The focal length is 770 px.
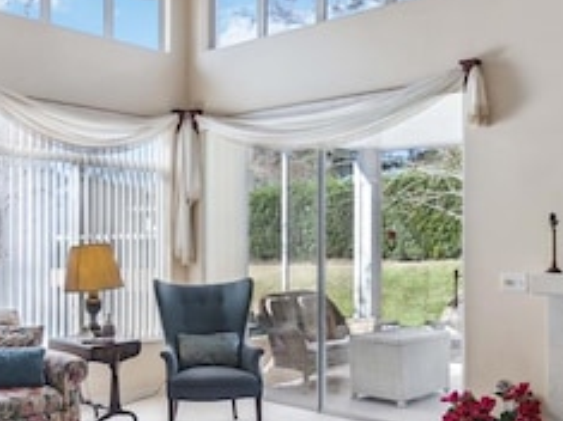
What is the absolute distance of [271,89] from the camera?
635cm

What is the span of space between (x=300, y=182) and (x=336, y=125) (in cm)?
77

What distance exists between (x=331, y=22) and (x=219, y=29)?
51.0 inches

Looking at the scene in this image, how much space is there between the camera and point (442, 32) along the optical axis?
540 cm

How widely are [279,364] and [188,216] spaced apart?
4.91 ft

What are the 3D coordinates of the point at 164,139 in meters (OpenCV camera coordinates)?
(-1.04, -0.60, 6.69)

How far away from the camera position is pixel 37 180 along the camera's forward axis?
19.0 ft

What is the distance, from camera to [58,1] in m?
6.07

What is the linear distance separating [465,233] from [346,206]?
1.19 metres

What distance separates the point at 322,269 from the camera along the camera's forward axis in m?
6.11

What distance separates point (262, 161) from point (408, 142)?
128cm

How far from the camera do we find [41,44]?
19.2 ft

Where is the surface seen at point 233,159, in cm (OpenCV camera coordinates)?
(-44, -44, 684)

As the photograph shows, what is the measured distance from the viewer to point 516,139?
5.01 metres

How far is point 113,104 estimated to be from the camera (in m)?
6.32

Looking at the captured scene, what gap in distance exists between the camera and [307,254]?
20.4 ft

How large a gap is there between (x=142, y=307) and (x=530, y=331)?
10.6 ft

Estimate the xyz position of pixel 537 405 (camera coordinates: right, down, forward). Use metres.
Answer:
(1.50, 1.17, 4.62)
